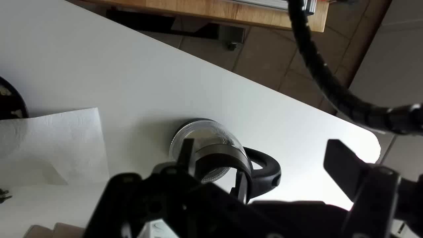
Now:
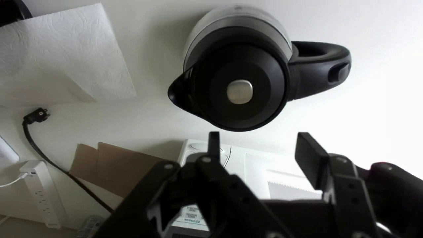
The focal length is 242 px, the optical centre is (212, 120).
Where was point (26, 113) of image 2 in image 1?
out of view
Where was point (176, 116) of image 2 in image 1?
hidden
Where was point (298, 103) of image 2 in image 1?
hidden
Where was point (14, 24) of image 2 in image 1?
[15, 120]
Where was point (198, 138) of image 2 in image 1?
hidden
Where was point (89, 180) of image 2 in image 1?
out of view
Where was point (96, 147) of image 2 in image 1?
[51, 228]
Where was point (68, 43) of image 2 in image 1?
[61, 137]
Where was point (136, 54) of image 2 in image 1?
[117, 147]
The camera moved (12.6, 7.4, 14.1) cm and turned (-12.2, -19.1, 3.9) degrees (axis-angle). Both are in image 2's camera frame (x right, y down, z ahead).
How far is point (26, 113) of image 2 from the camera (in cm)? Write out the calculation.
Match in image 1: out of view, so can't triangulate
Depth ≈ 54.6 cm
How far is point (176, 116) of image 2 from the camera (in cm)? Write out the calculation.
Match in image 1: hidden, so can't triangulate
Depth ≈ 52.6 cm
